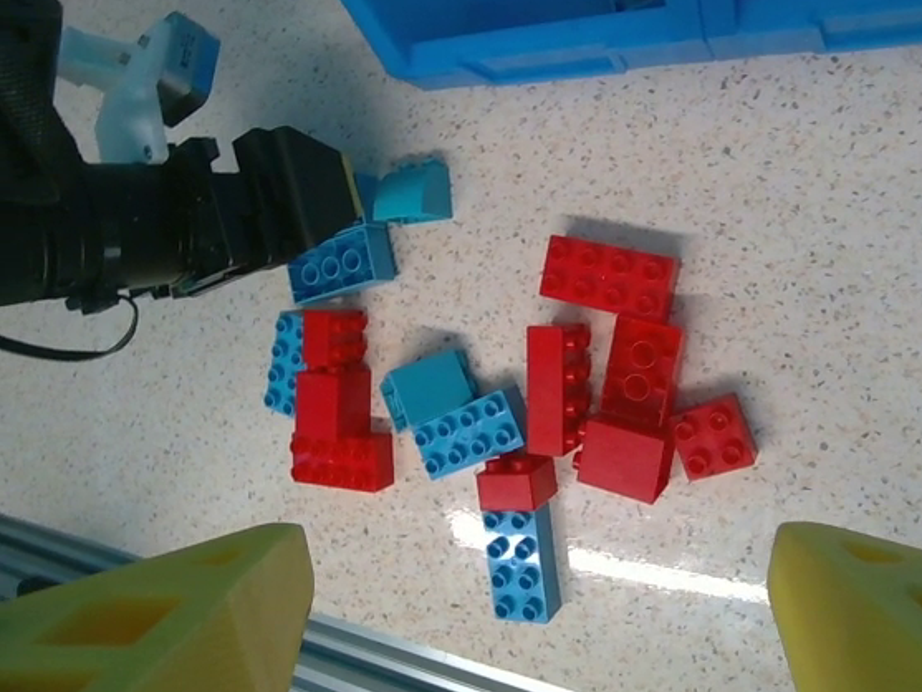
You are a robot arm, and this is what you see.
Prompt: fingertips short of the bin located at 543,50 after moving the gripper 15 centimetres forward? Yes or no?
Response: yes

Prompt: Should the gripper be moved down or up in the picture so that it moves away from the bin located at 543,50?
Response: down

